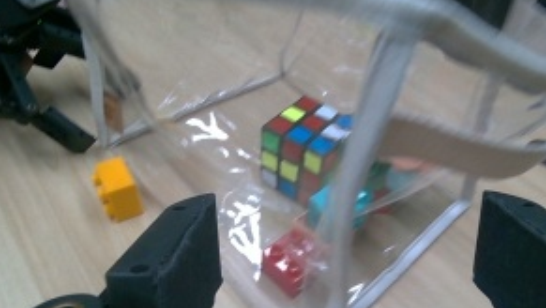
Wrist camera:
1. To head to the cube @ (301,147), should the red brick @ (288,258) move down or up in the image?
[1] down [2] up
2
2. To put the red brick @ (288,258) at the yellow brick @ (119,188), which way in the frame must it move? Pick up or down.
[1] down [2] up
2
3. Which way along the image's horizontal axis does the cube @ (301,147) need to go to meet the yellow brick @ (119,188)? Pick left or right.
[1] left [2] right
1
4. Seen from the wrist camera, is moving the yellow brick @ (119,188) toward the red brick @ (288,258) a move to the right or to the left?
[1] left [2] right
2
